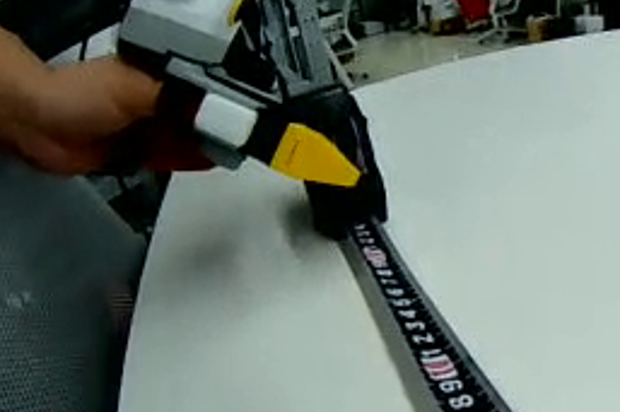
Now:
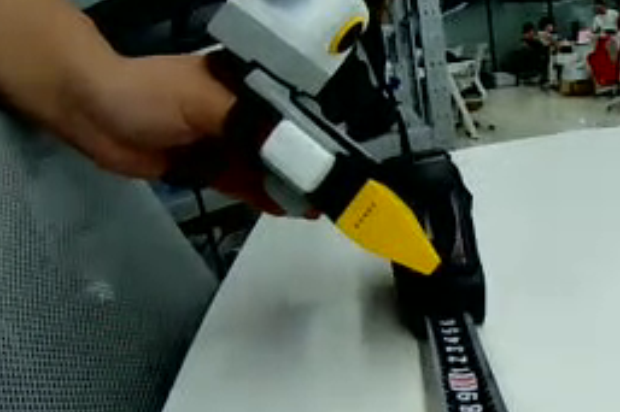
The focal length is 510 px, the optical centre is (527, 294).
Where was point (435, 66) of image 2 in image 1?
[308, 22]
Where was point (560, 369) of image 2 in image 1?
[461, 252]
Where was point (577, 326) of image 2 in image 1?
[470, 219]
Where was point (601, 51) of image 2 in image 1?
out of view
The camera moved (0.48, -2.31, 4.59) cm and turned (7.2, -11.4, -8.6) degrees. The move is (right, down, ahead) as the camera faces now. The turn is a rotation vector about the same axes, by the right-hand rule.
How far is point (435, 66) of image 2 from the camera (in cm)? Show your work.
Same point in image 1: (308, 22)
Lens distortion: too large to triangulate
Depth by eye ≈ 101.9 cm
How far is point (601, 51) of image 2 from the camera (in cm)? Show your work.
Same point in image 1: out of view, so can't triangulate
Depth by eye ≈ 477.0 cm
